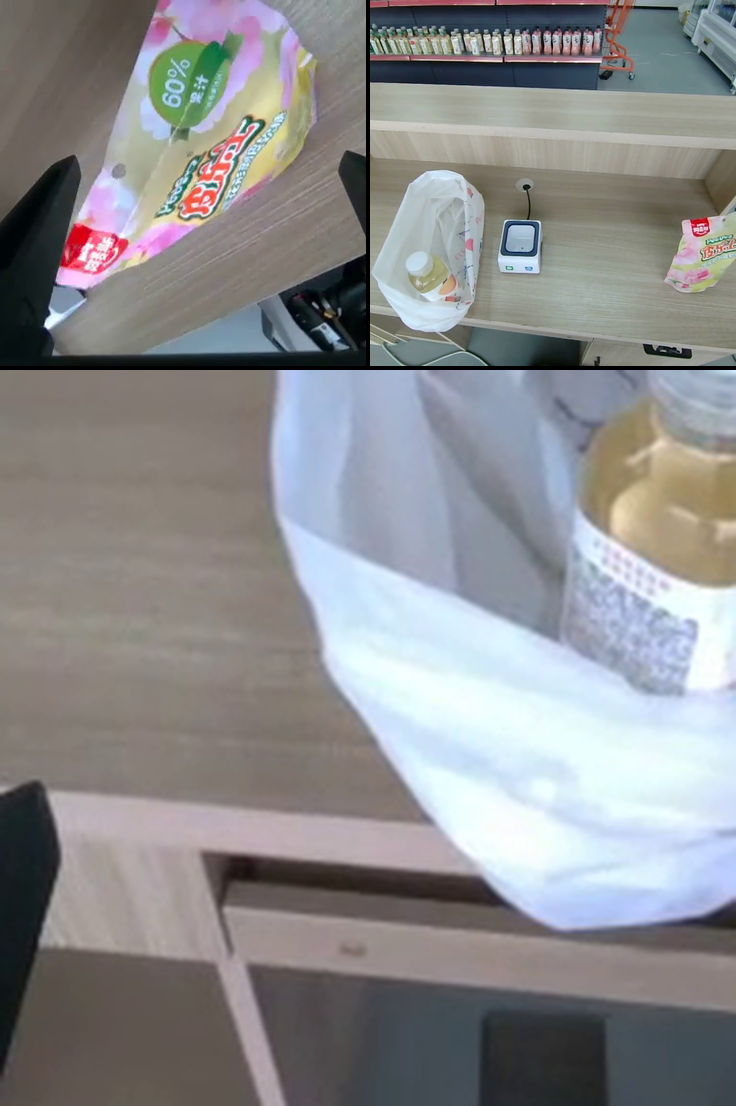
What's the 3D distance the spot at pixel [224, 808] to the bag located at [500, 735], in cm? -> Approx. 11.6 cm.
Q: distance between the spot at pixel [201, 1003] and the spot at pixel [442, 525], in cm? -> Approx. 62.9 cm.
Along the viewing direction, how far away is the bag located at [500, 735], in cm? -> Approx. 36.8 cm.
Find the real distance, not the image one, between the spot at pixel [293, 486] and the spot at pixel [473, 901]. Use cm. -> Approx. 21.6 cm.
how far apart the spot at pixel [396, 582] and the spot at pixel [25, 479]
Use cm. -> Approx. 25.2 cm.
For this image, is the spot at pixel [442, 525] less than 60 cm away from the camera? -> Yes.
